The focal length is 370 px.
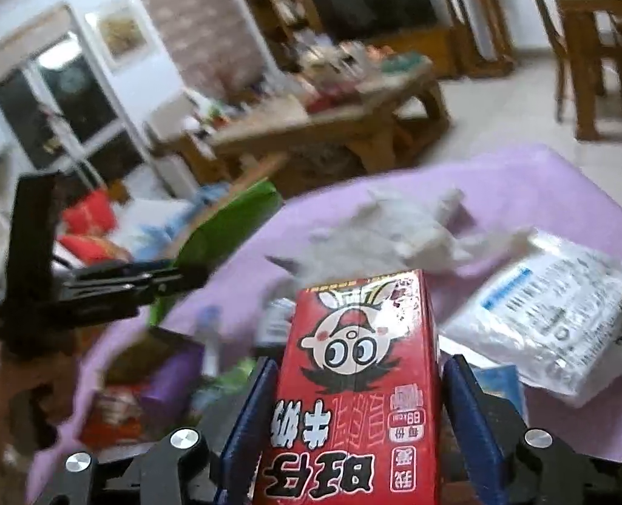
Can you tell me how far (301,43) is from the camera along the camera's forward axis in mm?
3557

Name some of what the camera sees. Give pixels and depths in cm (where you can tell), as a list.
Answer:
- white printed bag (561, 314)
- green packet (227, 229)
- purple bottle (172, 381): 21.1 cm

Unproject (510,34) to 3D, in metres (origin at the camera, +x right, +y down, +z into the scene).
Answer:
(1.646, -1.942, 2.518)

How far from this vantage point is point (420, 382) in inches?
3.65

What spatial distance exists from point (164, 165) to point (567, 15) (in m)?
3.11

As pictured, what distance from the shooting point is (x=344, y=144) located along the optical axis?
170.0 cm

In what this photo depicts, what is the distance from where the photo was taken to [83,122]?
2832 mm

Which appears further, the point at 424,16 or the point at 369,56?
the point at 424,16

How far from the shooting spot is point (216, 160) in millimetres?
2508

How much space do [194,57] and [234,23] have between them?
65.3 cm

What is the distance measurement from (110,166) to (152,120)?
0.57 m

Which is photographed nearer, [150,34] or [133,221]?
[133,221]

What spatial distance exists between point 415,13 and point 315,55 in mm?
1243

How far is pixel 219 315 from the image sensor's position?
1.120ft

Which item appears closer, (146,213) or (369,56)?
(369,56)

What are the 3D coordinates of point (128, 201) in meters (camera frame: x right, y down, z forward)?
(-1.445, -0.417, 2.712)

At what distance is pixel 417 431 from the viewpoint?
82 millimetres

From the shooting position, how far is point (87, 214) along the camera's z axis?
238.1 centimetres
